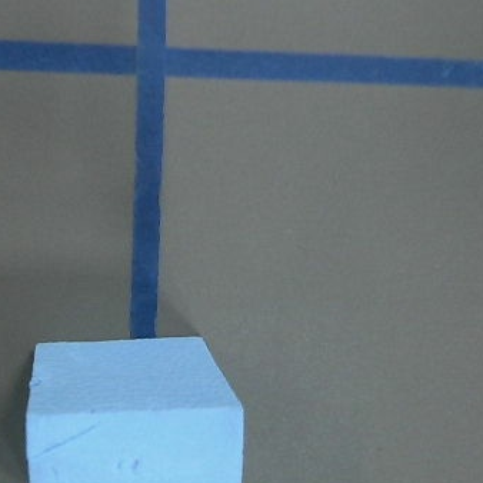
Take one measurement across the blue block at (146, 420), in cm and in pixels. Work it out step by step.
Actual span ≈ 5.9 cm
Edge pixels: (26, 420), (242, 420)
Apparent span = 242 − 26 = 216 px
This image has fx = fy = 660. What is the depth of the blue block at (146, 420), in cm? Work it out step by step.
Distance = focal length × actual span ÷ apparent span = 660 × 5.9 ÷ 216 = 18.0 cm
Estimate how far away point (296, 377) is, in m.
0.256
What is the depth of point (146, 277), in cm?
24.5
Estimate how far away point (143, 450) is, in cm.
18.2
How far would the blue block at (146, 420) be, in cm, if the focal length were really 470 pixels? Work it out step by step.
Distance = focal length × actual span ÷ apparent span = 470 × 5.9 ÷ 216 = 12.8 cm
